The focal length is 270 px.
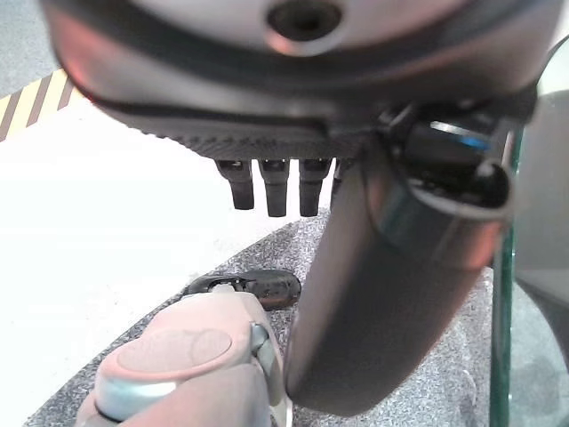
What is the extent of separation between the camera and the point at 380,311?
63 mm

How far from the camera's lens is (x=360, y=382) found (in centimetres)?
7.8

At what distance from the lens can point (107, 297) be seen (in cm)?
43.1

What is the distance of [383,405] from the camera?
47.7 centimetres

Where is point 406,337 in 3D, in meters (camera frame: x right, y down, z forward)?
(0.027, 0.028, 0.066)

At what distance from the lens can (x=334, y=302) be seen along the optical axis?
6.7cm

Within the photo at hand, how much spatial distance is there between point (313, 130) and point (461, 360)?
610mm

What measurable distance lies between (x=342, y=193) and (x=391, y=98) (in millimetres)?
24

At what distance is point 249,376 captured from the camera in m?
0.153

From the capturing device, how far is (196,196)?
0.485m

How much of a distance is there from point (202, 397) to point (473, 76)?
14.8cm

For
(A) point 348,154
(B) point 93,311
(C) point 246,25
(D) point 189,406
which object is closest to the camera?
(C) point 246,25

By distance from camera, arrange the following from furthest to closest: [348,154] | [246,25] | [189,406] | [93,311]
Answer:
1. [93,311]
2. [189,406]
3. [348,154]
4. [246,25]

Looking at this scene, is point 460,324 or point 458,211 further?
point 460,324

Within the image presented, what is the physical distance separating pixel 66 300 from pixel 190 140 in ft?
1.637

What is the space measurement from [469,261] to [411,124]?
30 mm

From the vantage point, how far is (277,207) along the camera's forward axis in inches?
7.61

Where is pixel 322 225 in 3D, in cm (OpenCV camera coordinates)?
(5.0, 0.3, 52.0)

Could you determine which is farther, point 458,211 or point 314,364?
point 314,364

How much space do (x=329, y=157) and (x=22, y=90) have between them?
26.11 inches

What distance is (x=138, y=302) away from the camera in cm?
43.8

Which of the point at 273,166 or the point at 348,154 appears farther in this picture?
the point at 273,166

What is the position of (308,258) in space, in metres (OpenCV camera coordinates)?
(0.023, 0.065, 0.502)
